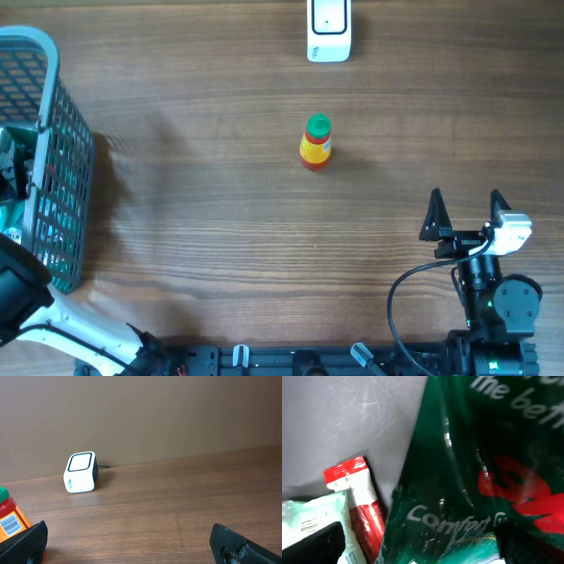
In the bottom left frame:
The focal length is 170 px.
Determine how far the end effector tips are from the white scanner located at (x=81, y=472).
0.429 m
